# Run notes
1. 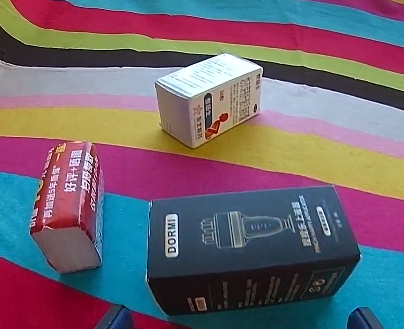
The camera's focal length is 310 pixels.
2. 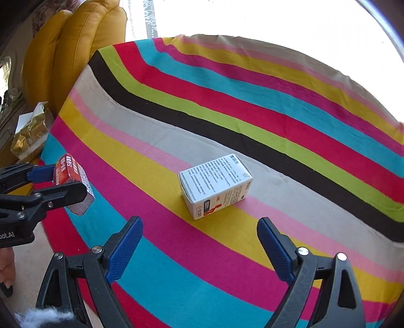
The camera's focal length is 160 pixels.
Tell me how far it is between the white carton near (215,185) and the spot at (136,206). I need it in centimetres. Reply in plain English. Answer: The Euclidean distance from the white carton near (215,185) to the spot at (136,206) measures 10 centimetres.
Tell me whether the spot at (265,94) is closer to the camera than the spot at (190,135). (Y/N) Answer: N
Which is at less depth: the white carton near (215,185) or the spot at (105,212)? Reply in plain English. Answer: Between the white carton near (215,185) and the spot at (105,212), the one more in the foreground is the white carton near (215,185).
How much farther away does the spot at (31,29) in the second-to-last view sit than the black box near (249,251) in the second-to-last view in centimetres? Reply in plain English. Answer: The depth of the spot at (31,29) in the second-to-last view exceeds that of the black box near (249,251) in the second-to-last view by 29 centimetres.
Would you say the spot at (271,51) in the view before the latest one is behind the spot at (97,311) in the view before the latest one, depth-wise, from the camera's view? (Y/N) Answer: Y
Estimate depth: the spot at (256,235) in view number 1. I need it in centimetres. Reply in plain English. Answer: Measured from the camera, the spot at (256,235) in view number 1 is 11 centimetres away.
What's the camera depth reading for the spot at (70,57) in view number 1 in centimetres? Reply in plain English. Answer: The estimated depth of the spot at (70,57) in view number 1 from the camera is 36 centimetres.
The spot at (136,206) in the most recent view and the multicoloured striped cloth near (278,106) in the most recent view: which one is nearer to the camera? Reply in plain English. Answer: Of the spot at (136,206) in the most recent view and the multicoloured striped cloth near (278,106) in the most recent view, the one in front from the camera's view is the spot at (136,206) in the most recent view.
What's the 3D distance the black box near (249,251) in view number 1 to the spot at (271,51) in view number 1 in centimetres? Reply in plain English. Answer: A string stretched from the black box near (249,251) in view number 1 to the spot at (271,51) in view number 1 would measure 29 centimetres.
